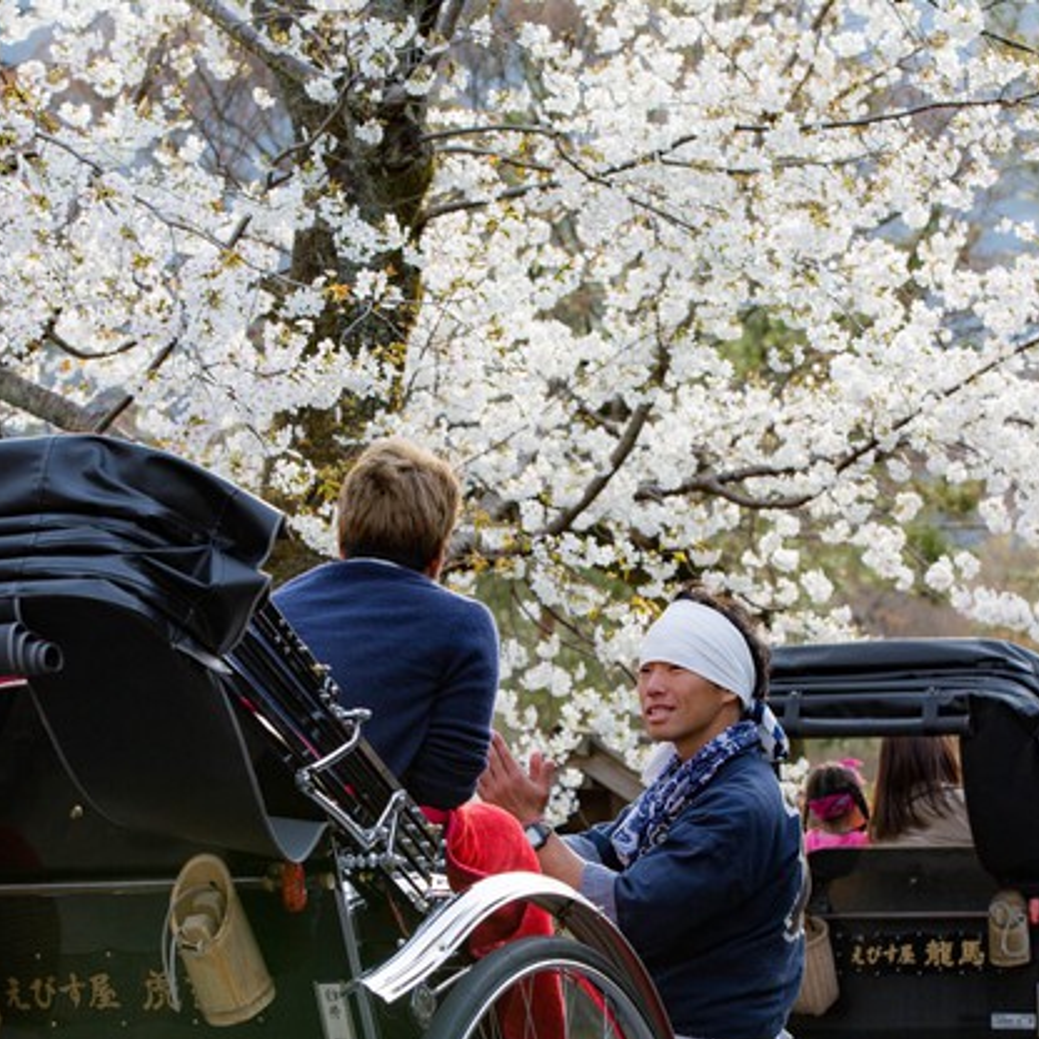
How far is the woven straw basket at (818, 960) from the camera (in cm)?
660.2
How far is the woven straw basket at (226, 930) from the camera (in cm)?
367.0
